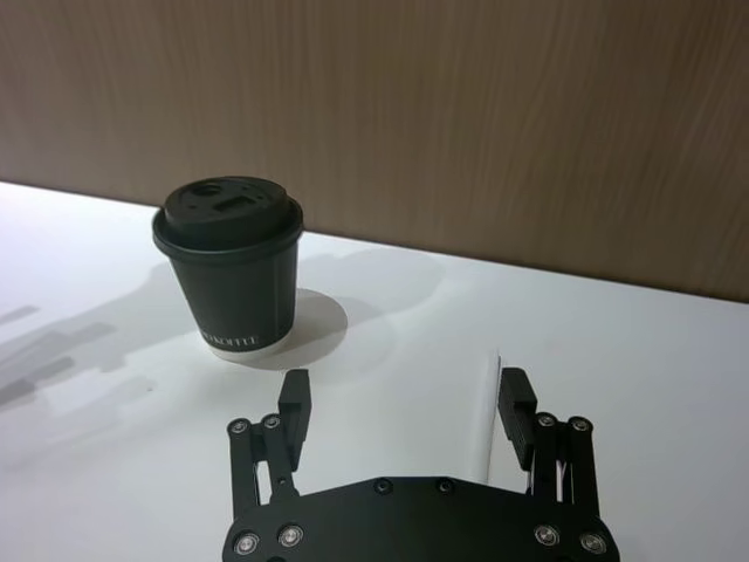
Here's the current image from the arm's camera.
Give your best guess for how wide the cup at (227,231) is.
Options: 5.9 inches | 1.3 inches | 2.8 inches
2.8 inches
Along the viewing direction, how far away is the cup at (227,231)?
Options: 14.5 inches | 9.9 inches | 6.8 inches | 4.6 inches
9.9 inches
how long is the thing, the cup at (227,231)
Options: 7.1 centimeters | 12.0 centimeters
12.0 centimeters
